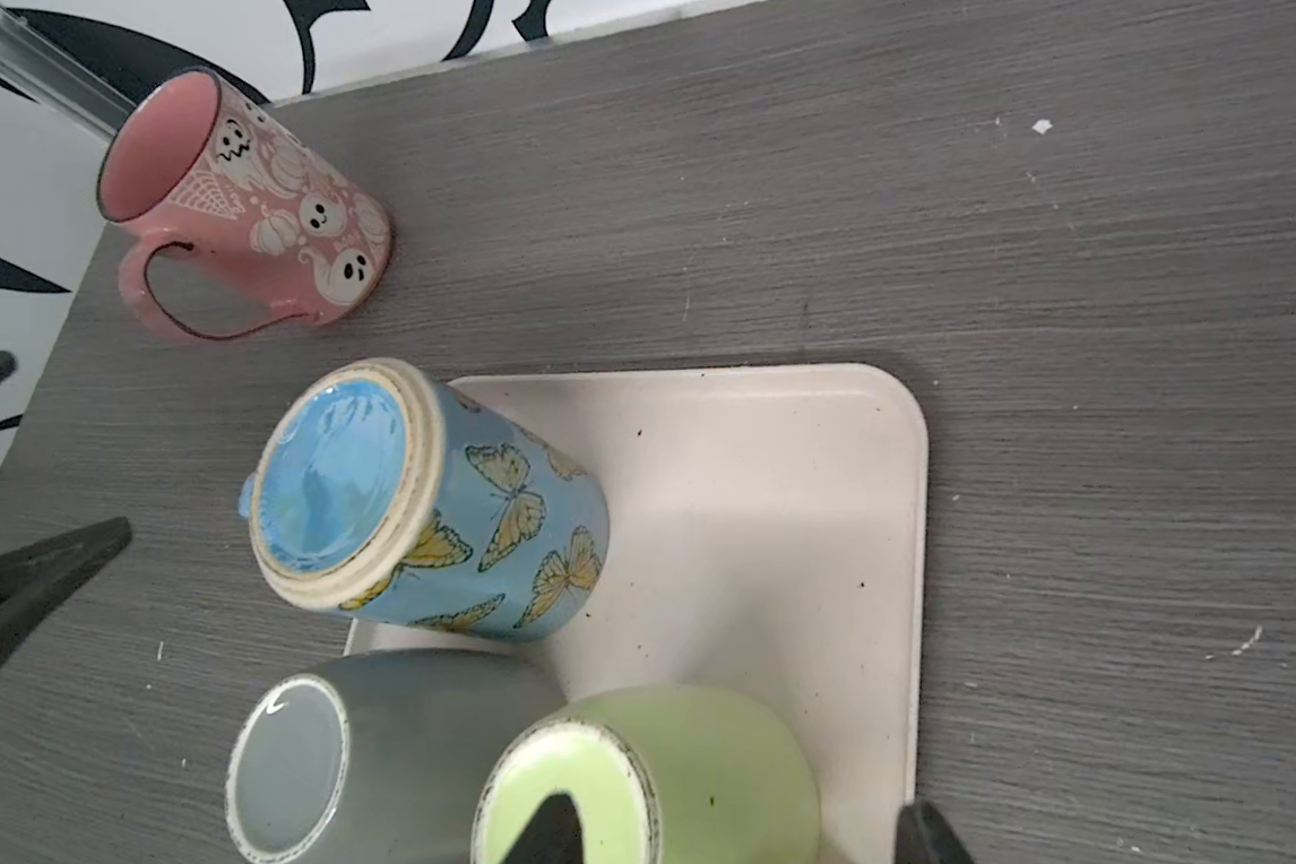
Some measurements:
**Is the pale blue butterfly-printed ceramic mug near (415, 512) the wrong answer to 'which is more to the right in this image, the pale blue butterfly-printed ceramic mug near (415, 512) or the pink ghost-patterned ceramic mug near (212, 182)?'**
no

**Suppose a depth sensor's output is colored so far things are bright and near things are dark. Which of the pale blue butterfly-printed ceramic mug near (415, 512) or the pink ghost-patterned ceramic mug near (212, 182) shows up brighter?**
the pink ghost-patterned ceramic mug

**Suppose the pink ghost-patterned ceramic mug near (212, 182) stays put and the pale blue butterfly-printed ceramic mug near (415, 512) gets nudged toward it. Seen from the camera, does the pale blue butterfly-printed ceramic mug near (415, 512) slide left or right?**
left

